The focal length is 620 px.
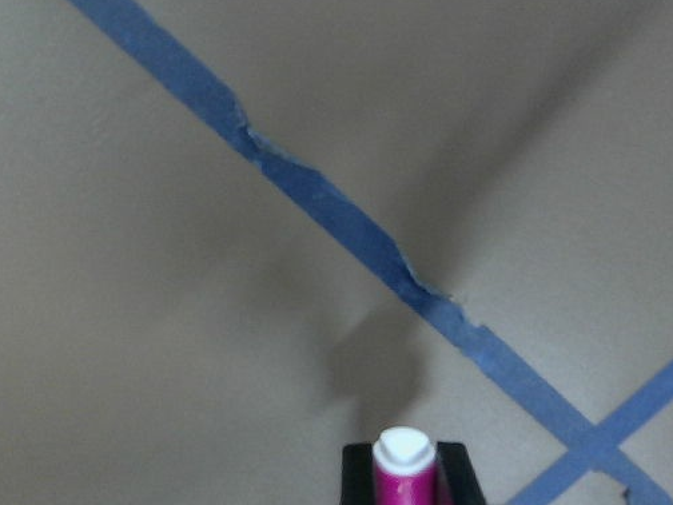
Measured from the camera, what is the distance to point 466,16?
0.14m

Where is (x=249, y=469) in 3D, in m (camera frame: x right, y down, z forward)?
(-0.025, 0.063, 0.179)

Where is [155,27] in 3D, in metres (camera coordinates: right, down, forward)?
(-0.042, -0.052, 0.145)

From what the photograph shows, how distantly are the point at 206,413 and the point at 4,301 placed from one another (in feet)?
0.20

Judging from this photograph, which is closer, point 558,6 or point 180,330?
point 558,6

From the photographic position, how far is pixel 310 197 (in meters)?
0.15

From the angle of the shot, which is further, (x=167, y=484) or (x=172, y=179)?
(x=167, y=484)

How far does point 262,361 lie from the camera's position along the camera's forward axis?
0.17m

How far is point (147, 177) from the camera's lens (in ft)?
0.51

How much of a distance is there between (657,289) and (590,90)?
56 millimetres

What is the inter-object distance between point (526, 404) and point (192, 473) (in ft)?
0.32

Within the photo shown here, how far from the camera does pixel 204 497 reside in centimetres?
18.2

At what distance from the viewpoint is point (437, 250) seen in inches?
6.25

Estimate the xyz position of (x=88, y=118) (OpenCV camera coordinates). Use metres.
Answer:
(-0.060, -0.032, 0.151)

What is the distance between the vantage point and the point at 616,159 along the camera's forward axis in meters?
0.15

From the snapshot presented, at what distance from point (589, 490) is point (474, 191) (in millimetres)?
98

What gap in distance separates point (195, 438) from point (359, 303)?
0.06 m

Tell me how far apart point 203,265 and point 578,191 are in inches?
3.84

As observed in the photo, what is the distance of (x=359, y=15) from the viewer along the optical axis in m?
0.14

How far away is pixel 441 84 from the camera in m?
0.15

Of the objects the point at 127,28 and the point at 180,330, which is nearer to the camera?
the point at 127,28
